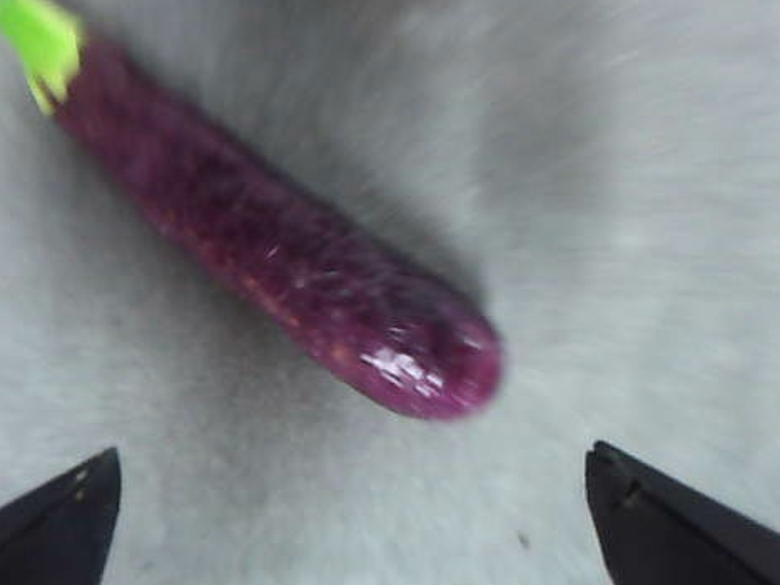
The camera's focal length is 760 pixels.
[request] Okay, and how long is the eggplant? Measure in centimeters.
[reply] 16.6
[request] Grasp planning: width of the eggplant? Measure in centimeters.
[reply] 3.5
